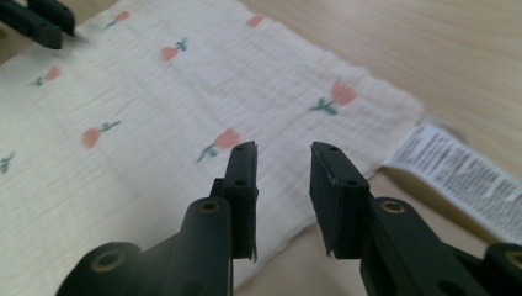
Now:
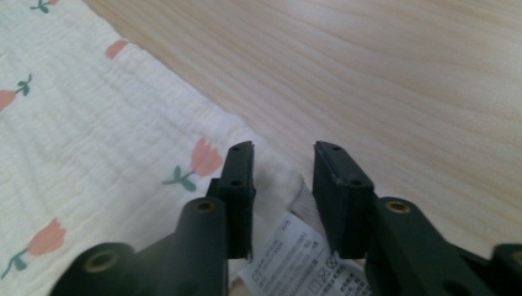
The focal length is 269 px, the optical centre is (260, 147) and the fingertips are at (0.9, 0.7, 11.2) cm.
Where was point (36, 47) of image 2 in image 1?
[186, 19]
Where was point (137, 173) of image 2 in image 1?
[287, 102]
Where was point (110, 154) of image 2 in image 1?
[263, 90]
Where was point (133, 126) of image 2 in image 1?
[278, 72]
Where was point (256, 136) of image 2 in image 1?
[381, 80]
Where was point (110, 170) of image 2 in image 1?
[264, 101]
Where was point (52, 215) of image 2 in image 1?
[226, 125]
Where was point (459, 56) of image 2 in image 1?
out of view
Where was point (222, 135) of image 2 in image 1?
[353, 79]
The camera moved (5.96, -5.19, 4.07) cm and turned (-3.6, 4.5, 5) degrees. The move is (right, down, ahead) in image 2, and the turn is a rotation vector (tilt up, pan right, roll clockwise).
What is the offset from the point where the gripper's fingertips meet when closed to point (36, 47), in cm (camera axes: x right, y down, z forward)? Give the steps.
In image 1: (186, 19)
Lens distortion: small
Corrected for the turn = (186, 19) rotated by (3.6, -4.5, -5) degrees = (147, 2)
Parallax in x = 147 - 36 = 111 px
Pixels from centre = 147 - 260 = -113 px
Depth = (focal length · move right - pixels from centre · move ahead) / parallax = (269 · 5.96 - (-113) · 4.07) / 111 = (1603.24 - (-459.91)) / 111 = 2063.15 / 111 = 18.6 cm
Right of the camera ≈ -15.7 cm
Down from the camera ≈ -7.0 cm
From the fingertips = (right, down, depth) - fingertips = (-15.7, -7.0, 18.6) - (0.9, 0.7, 11.2) = (-16.6, -7.7, 7.4) cm
Between the fingers? no
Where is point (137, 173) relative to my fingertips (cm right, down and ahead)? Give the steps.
In image 1: (287, 102)
Lens distortion: small
Corrected for the turn = (287, 102) rotated by (3.6, -4.5, -5) degrees = (261, 83)
Parallax in x = 261 - 137 = 124 px
Pixels from centre = 261 - 260 = 1 px
Depth = (focal length · move right - pixels from centre · move ahead) / parallax = (269 · 5.96 - 1 · 4.07) / 124 = (1603.24 - 4.07) / 124 = 1599.17 / 124 = 12.9 cm
Right of the camera = (x - centre x) · depth / focal length = (137 - 260) · 12.9 / 269 = -5.9 cm
Down from the camera = (y - centre y) · depth / focal length = (173 - 147) · 12.9 / 269 = 1.2 cm
From the fingertips = (right, down, depth) - fingertips = (-5.9, 1.2, 12.9) - (0.9, 0.7, 11.2) = (-6.8, 0.5, 1.7) cm
Between the fingers? no
